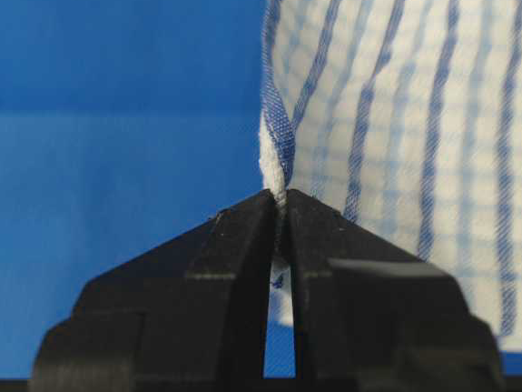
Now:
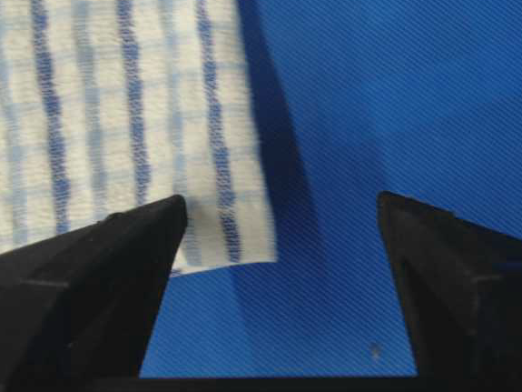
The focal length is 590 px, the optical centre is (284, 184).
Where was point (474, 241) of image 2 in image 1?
on the gripper
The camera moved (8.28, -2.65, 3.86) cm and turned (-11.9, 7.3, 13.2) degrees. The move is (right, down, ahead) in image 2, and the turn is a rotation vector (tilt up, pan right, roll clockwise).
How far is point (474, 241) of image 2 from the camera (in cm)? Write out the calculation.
Match in image 1: it moves with the camera, so can't triangulate
Depth by eye ~ 10.5 cm
